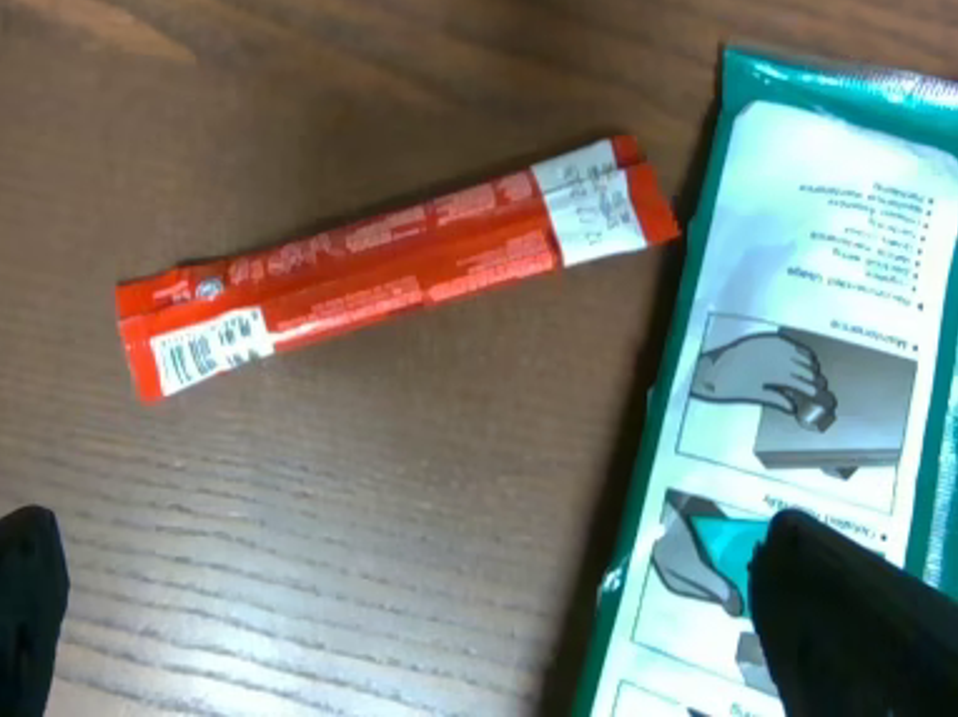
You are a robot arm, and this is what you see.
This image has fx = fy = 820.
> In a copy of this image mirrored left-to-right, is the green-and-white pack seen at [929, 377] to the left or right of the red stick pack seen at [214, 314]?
left
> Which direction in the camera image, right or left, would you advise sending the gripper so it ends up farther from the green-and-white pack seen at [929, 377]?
left
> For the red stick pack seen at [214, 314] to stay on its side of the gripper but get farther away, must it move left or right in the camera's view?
left
